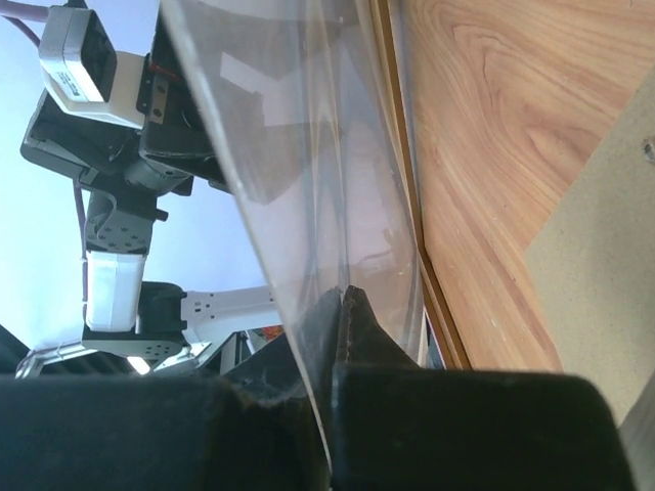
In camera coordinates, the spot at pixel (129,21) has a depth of 0.688 m.
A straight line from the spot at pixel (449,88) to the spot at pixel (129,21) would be 0.638 m long.
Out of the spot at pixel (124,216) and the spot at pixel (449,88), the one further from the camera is the spot at pixel (124,216).
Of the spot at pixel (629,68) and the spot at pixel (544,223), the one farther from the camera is the spot at pixel (544,223).
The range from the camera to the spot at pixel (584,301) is 0.130 m.
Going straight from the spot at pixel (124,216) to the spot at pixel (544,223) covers 0.352 m.
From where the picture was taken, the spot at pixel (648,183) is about 0.085 m away.
